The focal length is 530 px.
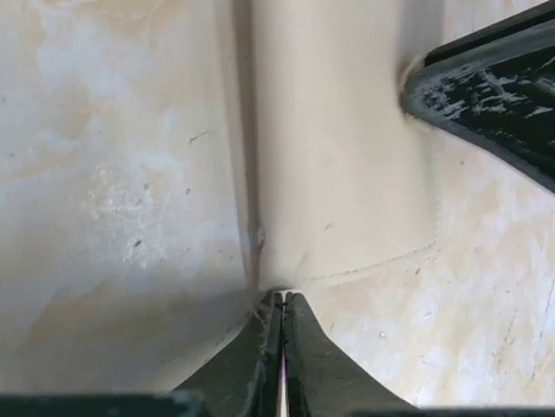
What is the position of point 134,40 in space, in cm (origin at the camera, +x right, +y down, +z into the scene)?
(-3.2, -3.8, 12.1)

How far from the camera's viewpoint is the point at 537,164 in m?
0.141

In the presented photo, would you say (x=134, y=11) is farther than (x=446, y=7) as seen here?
No

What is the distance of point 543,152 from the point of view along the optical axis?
14.1 centimetres

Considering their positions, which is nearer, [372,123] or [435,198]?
[372,123]

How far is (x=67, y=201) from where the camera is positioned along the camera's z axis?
0.114m

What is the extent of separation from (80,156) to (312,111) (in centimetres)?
6.3

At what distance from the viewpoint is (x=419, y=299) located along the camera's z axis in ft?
0.653

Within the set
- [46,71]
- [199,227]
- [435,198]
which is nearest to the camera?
[46,71]

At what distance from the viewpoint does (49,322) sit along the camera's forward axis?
11.3 cm

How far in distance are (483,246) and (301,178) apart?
11.8 cm

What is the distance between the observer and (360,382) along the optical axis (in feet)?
0.278

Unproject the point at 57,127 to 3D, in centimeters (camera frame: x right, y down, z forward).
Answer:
(-4.6, -1.7, 11.1)

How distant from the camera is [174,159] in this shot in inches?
5.08

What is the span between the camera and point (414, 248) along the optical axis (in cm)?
18.8

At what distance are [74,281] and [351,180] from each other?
0.274ft

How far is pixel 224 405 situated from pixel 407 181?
4.74 inches

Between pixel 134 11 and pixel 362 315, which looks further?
pixel 362 315

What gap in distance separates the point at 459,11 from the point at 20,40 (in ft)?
0.515

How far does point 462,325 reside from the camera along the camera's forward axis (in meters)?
0.220

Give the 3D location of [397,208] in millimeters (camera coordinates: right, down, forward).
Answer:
(40, 0, 175)

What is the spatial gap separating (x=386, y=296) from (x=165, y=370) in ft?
0.287

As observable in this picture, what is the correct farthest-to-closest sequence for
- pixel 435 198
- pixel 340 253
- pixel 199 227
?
pixel 435 198, pixel 340 253, pixel 199 227
